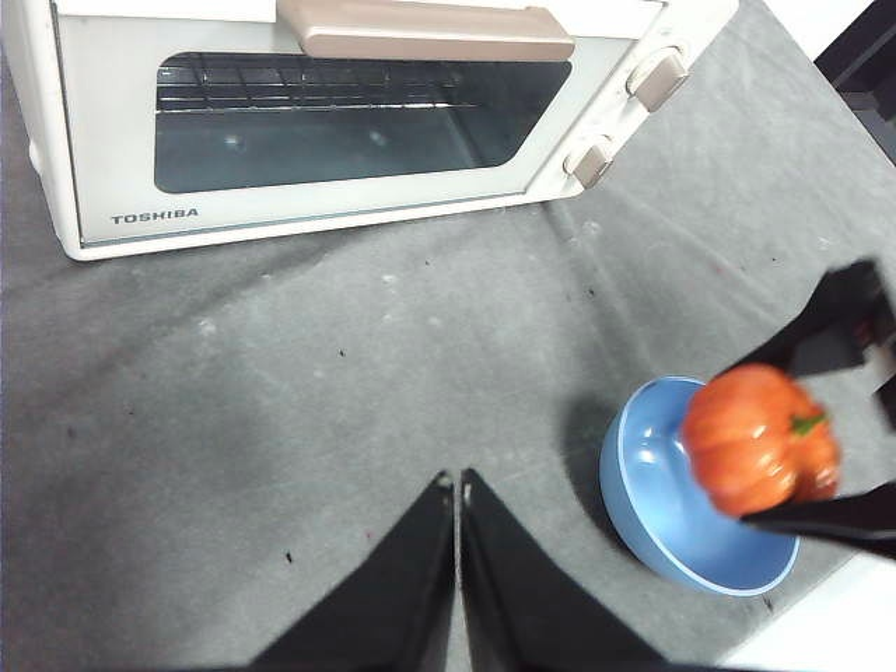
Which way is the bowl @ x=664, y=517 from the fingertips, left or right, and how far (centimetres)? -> right by 13.8 cm
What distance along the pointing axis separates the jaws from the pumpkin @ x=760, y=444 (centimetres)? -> 16.2 cm
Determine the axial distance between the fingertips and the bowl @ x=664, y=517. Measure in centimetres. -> 25.7 cm
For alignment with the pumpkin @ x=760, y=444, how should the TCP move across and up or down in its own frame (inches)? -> right by 5.6 in and down by 3.3 in
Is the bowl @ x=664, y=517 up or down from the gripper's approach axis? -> down
